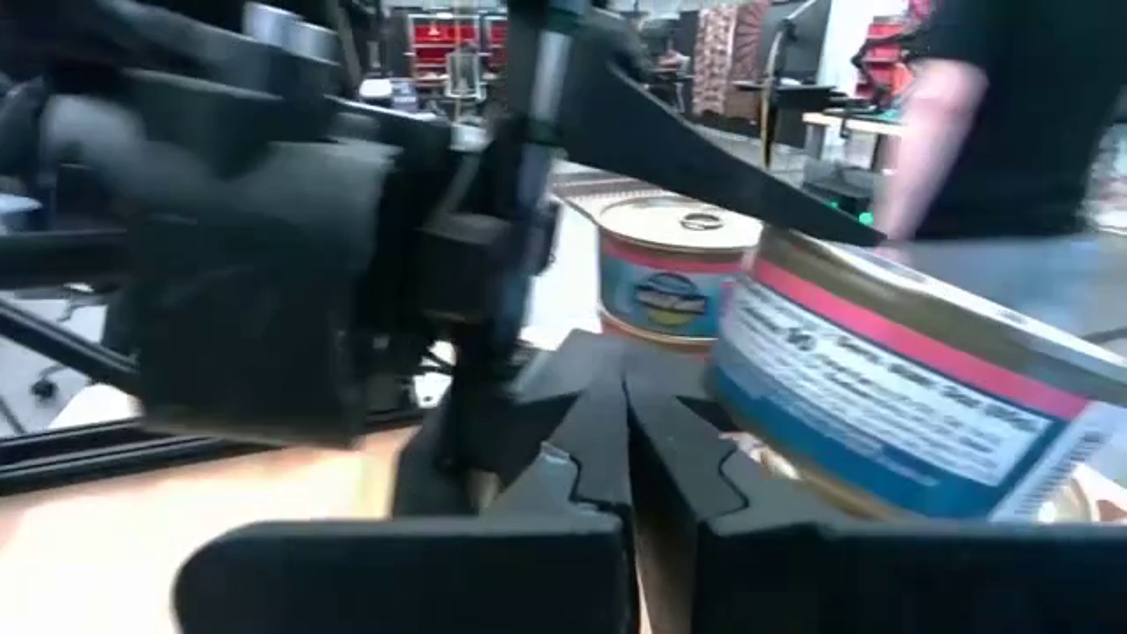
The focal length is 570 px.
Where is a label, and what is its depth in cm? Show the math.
Pixel: (662, 293)
Edge pixels: (664, 333), (670, 259)
Size in the image = √((670 - 664)² + (333 - 259)²) = 74 px
Real size ≈ 3.3 cm
Depth = focal length · real size / size in the image = 570 · 3.3 / 74 = 25.4 cm
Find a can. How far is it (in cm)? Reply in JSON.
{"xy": [937, 405], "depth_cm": 11.0}
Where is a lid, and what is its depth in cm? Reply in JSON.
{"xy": [675, 222], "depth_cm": 26.0}
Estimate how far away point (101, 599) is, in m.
0.453
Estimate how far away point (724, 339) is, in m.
0.147
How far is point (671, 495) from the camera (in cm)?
7.1
